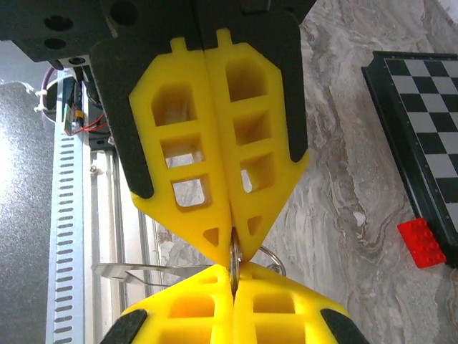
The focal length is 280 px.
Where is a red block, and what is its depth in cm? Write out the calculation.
Pixel: (424, 247)
Edges: (408, 249), (433, 237)
Apparent size = √((433 − 408)² + (249 − 237)²) = 28 px
Actual size ≈ 3.7 cm
Distance from the camera = focal length × actual size / apparent size = 280 × 3.7 / 28 = 37.0 cm
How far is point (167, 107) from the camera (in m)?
0.074
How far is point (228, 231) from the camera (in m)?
0.080
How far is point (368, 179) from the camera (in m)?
0.443
